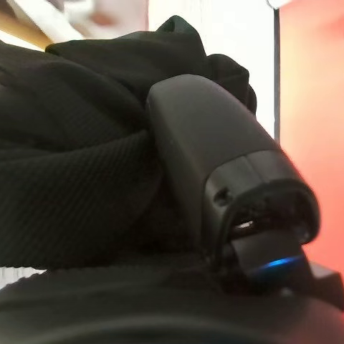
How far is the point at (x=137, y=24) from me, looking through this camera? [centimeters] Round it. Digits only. 51
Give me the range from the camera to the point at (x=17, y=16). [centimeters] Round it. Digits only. 45
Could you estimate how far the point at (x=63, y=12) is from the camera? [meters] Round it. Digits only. 0.43
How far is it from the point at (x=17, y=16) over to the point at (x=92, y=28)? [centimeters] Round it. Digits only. 17
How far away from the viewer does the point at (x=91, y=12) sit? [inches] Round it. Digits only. 17
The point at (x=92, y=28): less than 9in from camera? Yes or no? no
